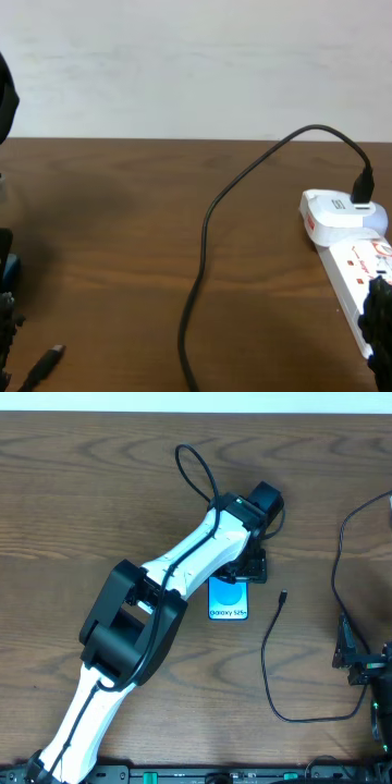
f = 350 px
Should the hand be moved left or right to match up with the socket at pixel (354, 251)?
=> Right
